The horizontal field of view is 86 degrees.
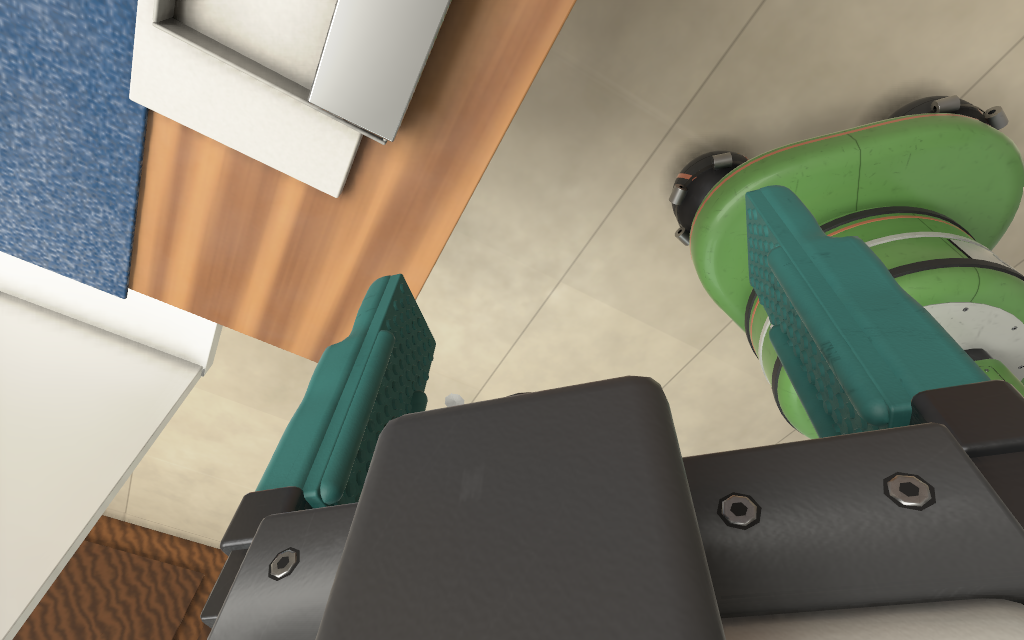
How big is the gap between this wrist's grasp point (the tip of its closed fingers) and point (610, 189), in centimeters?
111.9

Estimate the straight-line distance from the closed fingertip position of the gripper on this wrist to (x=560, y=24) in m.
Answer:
0.281

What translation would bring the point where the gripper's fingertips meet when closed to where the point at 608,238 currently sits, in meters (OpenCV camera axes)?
(0.211, -0.181, 1.140)

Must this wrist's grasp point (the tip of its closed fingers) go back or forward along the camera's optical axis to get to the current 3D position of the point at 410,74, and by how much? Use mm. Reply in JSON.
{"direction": "forward", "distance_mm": 192}

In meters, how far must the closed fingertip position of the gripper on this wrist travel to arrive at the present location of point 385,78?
0.260

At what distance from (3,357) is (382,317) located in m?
0.967

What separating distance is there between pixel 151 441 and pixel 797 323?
0.959 meters

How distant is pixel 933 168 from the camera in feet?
2.936

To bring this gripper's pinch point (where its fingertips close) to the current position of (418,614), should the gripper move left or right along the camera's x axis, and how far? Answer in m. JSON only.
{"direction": "left", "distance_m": 0.025}

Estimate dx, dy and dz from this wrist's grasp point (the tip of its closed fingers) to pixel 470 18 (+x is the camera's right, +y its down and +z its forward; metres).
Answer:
(-0.045, -0.190, 0.211)

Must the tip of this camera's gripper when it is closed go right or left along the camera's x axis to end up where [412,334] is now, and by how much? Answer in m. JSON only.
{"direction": "left", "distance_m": 0.046}

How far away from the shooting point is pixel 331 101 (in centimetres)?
35.9

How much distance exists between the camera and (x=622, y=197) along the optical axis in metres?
1.231

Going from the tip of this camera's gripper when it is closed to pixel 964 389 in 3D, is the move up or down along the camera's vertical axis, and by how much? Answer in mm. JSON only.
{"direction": "down", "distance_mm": 22}

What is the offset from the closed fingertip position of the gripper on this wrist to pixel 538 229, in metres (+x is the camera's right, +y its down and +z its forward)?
(0.045, -0.201, 1.135)

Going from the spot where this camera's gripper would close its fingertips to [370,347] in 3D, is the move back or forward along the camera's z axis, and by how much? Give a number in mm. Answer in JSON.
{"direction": "back", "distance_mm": 24}

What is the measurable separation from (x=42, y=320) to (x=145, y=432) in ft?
0.847

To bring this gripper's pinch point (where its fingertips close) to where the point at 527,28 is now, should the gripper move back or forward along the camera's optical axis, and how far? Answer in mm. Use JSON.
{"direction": "forward", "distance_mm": 213}

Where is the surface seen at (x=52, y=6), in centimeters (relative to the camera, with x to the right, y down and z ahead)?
(-31.2, -21.3, 37.1)

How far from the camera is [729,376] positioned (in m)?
1.546
